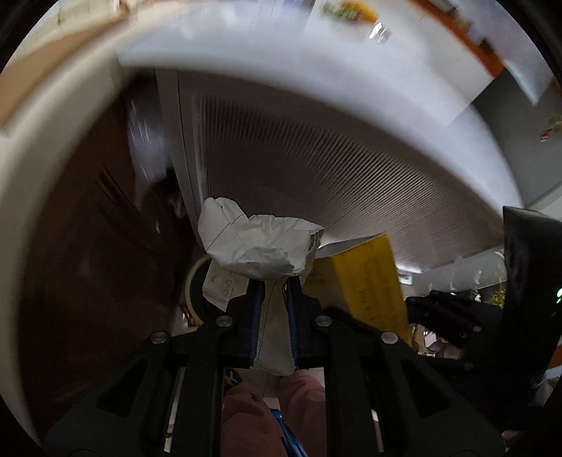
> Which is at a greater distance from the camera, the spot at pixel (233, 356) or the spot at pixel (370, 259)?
spot at pixel (370, 259)
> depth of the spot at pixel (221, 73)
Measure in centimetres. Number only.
11.0
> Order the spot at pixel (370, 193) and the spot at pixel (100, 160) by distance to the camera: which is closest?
spot at pixel (100, 160)
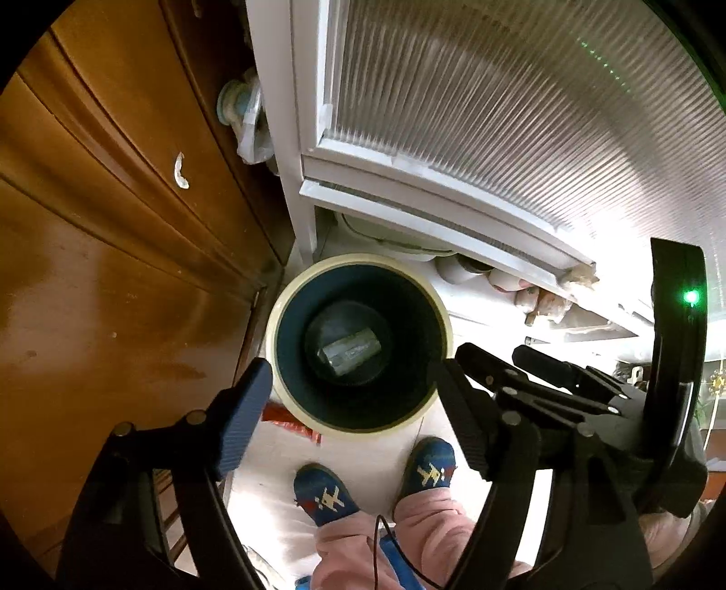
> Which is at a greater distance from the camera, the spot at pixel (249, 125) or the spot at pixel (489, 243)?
spot at pixel (489, 243)
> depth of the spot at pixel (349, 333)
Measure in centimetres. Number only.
52.7
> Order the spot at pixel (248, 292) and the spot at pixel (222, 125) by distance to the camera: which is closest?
spot at pixel (222, 125)
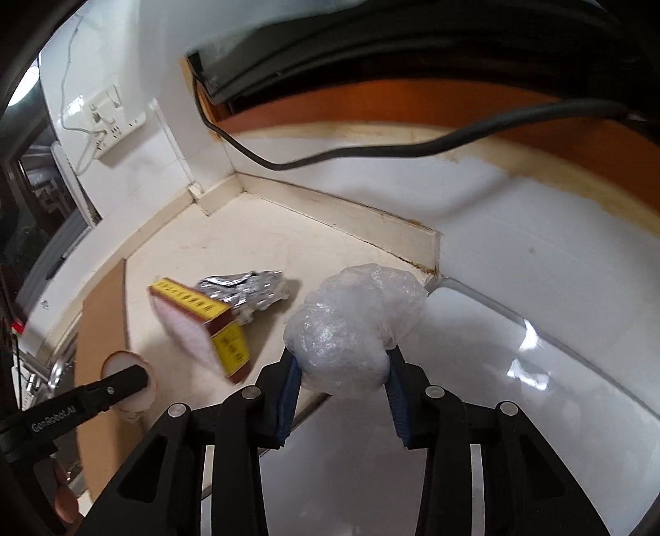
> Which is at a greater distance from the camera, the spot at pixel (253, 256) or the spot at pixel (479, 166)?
spot at pixel (253, 256)
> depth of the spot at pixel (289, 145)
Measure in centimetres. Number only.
21.2
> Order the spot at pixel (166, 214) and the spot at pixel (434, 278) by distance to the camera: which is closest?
spot at pixel (434, 278)
